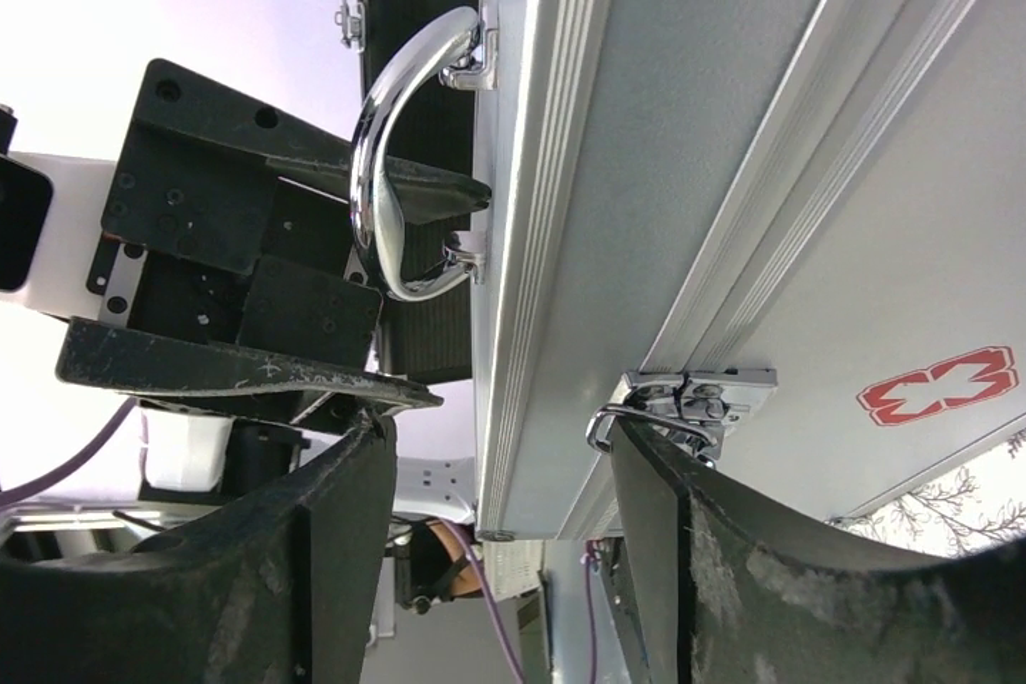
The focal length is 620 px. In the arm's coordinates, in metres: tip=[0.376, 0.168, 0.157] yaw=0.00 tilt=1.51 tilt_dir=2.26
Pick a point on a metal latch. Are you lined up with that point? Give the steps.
Metal latch: at (693, 405)
Where the gripper would land if it went straight down: (717, 421)
Gap right in the picture ~ 0.005 m, ignoring height (the point only appears left of the landing spot because of the viewpoint)
Gap up in the picture ~ 0.004 m
Picture right, in the arm's axes = (cos(yaw), sin(yaw)) = (cos(0.00), sin(0.00)) = (1.000, 0.000)
Picture up, in the arm's axes = (-sin(yaw), cos(yaw)) = (0.000, 1.000)
Move = gap right * picture right + gap up * picture up = 0.005 * (1.000, 0.000) + 0.004 * (0.000, 1.000) = (0.005, 0.004) m
Target = tip + move = (0.376, 0.168) + (0.005, 0.004) = (0.381, 0.172) m
Length of the move = sqrt(0.005**2 + 0.004**2) = 0.006 m
Lined up (within 0.02 m)? 0.006 < 0.02, so yes
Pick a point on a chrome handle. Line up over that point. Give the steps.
Chrome handle: at (438, 49)
Where the gripper would land if it went straight down: (717, 421)
Gap right in the picture ~ 0.004 m
Gap up in the picture ~ 0.088 m
Picture right, in the arm's axes = (cos(yaw), sin(yaw)) = (cos(0.00), sin(0.00)) = (1.000, 0.000)
Picture up, in the arm's axes = (-sin(yaw), cos(yaw)) = (0.000, 1.000)
Move = gap right * picture right + gap up * picture up = 0.004 * (1.000, 0.000) + 0.088 * (0.000, 1.000) = (0.004, 0.088) m
Target = tip + move = (0.376, 0.168) + (0.004, 0.088) = (0.380, 0.256) m
Length of the move = sqrt(0.004**2 + 0.088**2) = 0.088 m
Lined up to begin with (within 0.02 m)? 0.088 >= 0.02, so no
